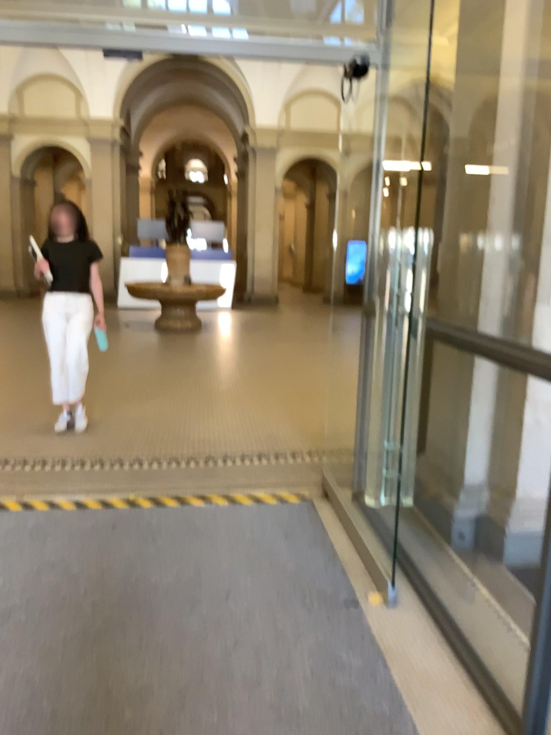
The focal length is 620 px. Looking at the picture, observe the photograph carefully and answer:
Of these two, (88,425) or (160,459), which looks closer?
(160,459)

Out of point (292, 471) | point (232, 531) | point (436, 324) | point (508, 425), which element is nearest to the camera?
point (436, 324)

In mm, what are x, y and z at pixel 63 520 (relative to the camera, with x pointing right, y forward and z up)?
(-1156, 3346, -835)

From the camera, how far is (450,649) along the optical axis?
230cm

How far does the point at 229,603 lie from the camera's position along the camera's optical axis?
256 cm

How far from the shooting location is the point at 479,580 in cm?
283

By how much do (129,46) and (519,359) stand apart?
8.24ft

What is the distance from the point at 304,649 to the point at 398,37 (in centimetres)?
299

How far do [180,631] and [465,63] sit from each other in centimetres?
285

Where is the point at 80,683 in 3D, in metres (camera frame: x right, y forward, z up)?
(-0.65, 2.06, -1.06)

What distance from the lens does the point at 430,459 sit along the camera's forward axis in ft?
11.8

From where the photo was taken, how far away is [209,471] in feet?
13.6

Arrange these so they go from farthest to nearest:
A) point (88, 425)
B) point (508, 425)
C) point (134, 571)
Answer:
point (88, 425) → point (508, 425) → point (134, 571)

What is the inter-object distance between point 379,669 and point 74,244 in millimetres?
3649

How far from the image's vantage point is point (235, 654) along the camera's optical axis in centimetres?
223

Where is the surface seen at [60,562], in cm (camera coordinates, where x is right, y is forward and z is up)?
(-101, 288, -92)

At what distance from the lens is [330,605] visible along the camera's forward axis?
8.41 feet

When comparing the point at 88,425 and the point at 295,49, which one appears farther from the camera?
the point at 88,425

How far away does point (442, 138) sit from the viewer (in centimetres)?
310

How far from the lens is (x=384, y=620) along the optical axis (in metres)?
2.48

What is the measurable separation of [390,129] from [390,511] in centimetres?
204

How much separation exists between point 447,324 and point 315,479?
1840mm

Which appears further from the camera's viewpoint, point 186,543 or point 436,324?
point 186,543
